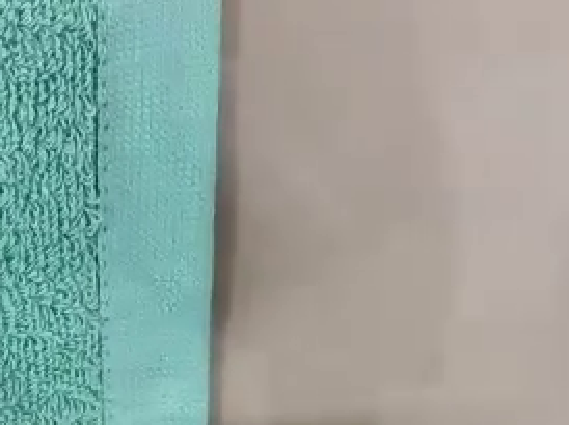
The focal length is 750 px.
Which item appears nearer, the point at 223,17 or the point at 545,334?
the point at 223,17

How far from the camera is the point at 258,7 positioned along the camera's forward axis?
12.0 centimetres

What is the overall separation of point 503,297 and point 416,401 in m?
0.026

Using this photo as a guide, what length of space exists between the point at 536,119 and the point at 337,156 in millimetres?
37

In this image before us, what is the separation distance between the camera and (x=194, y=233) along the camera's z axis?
0.128 meters

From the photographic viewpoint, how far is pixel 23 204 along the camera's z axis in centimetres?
12.3

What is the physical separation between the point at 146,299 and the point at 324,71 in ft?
0.164

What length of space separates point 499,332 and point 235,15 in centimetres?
7.5

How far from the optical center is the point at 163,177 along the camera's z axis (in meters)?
0.125

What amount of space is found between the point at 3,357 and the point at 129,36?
63 millimetres

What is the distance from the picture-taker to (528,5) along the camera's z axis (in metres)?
0.124

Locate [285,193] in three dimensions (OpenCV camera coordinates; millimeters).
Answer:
(0, -3, 128)

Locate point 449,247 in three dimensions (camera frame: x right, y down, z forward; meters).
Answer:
(0.030, 0.006, 0.134)

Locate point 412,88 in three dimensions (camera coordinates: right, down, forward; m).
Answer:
(0.022, -0.021, 0.126)

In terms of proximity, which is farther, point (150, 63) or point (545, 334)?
point (545, 334)

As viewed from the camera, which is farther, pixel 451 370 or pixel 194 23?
pixel 451 370

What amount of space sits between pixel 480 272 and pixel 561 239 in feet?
0.056

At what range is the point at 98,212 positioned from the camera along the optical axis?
12.5cm

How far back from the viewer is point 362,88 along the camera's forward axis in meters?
0.125

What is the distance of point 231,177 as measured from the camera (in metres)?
0.126

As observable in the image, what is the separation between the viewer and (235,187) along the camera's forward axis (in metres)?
0.127
